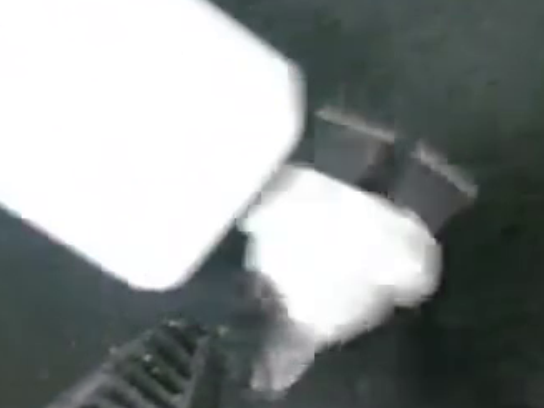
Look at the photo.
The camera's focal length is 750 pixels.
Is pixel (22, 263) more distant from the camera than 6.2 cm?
Yep

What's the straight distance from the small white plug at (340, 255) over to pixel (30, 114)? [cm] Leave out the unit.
4.4

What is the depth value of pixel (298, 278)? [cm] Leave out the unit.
10.7

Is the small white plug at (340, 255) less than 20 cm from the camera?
Yep

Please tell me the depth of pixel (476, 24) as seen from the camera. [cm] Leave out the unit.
9.3

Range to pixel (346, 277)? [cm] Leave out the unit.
10.5

